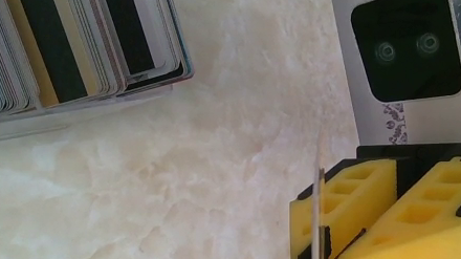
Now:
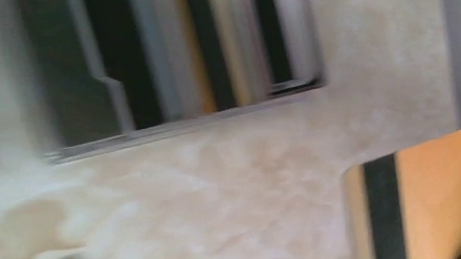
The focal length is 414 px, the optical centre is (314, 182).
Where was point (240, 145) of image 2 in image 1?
[110, 147]
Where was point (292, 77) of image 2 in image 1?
[153, 65]
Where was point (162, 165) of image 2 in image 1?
[7, 168]
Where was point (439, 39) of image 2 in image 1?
[333, 46]
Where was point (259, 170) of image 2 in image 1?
[135, 174]
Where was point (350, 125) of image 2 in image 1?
[241, 127]
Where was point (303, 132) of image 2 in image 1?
[186, 134]
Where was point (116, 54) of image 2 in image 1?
out of view
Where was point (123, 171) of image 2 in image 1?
out of view
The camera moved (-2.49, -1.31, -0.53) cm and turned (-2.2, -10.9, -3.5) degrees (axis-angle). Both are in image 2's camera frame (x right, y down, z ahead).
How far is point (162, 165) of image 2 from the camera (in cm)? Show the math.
Match in image 1: (7, 168)
Lens distortion: too large to triangulate
Estimated depth ≈ 23.0 cm
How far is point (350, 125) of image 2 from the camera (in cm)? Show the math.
Match in image 1: (241, 127)
Lens distortion: small
Without the rotation = (241, 127) rotated by (2.2, 10.9, 3.5) degrees = (324, 110)
Disparity in x = 324 − 350 = -26 px
Pixels from centre = 324 − 314 = 10 px
Depth = (focal length × move right − pixels from centre × move ahead) / disparity = (414 × (-2.49) − 10 × (-0.53)) / (-26) = (-1030.86 − (-5.3)) / (-26) = -1025.56 / (-26) = 39.4 cm
